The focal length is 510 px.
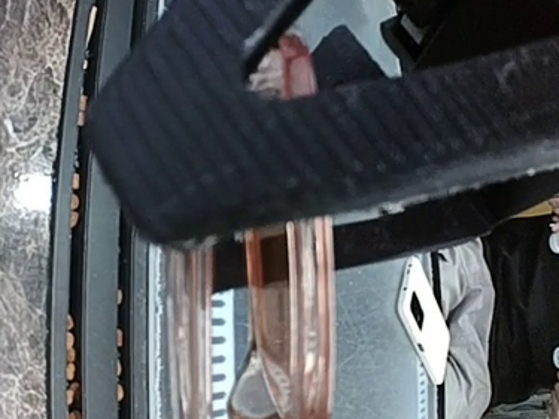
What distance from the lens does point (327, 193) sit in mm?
41

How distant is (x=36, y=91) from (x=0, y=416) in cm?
14.7

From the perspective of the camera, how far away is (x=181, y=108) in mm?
42

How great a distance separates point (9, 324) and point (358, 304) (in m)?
0.323

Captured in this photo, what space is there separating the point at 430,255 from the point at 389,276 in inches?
6.60

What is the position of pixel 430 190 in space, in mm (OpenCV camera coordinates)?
(13, -2, 42)

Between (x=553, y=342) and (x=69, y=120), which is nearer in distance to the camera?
(x=69, y=120)

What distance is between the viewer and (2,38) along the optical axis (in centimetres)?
20.2

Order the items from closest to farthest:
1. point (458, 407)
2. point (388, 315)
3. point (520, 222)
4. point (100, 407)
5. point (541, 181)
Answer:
1. point (541, 181)
2. point (100, 407)
3. point (388, 315)
4. point (458, 407)
5. point (520, 222)

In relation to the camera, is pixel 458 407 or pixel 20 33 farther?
pixel 458 407

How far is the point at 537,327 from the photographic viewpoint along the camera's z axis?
86.4cm

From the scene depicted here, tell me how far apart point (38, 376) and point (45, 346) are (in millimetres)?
14

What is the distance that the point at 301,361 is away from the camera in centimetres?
6.9

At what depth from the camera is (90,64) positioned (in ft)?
0.826

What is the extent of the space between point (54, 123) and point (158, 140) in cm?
20.7

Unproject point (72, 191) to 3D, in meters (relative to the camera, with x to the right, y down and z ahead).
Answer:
(-0.100, -0.008, 0.234)

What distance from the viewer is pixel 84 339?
8.65 inches

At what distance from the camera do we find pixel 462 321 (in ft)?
2.597

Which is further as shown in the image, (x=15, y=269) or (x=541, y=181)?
(x=15, y=269)

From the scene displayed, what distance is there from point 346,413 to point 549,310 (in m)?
0.631

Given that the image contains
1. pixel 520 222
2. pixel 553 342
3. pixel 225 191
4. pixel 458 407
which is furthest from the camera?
pixel 520 222

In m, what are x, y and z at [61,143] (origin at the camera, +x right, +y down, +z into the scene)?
(-0.103, -0.031, 0.226)

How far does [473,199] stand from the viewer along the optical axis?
0.409 feet
